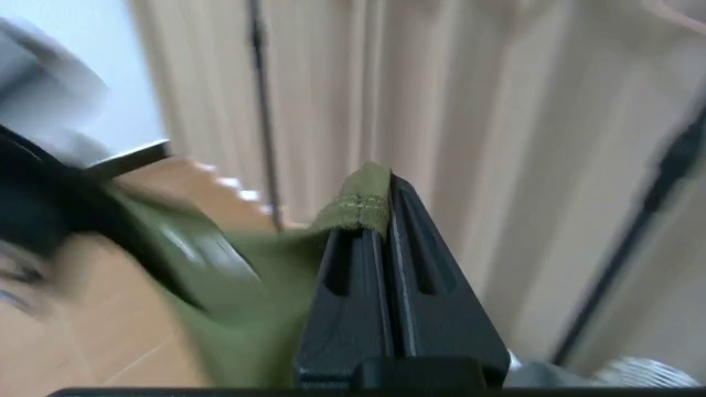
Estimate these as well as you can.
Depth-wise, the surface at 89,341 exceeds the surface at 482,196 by 23 centimetres.
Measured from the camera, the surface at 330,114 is 89 centimetres away.
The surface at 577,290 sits 75 centimetres from the camera.
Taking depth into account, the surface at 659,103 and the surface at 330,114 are 63 centimetres apart.
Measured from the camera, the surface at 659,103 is 51 centimetres away.
